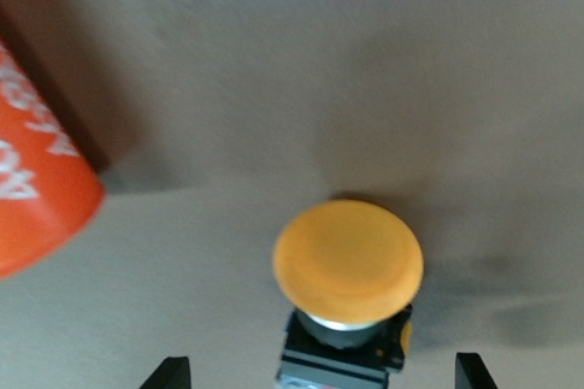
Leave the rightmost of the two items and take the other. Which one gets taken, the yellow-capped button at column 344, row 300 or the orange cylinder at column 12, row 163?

The orange cylinder.

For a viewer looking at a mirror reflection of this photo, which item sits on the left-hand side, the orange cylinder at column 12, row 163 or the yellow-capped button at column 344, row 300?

The yellow-capped button.

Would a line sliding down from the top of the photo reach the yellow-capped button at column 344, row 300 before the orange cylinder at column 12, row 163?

No.

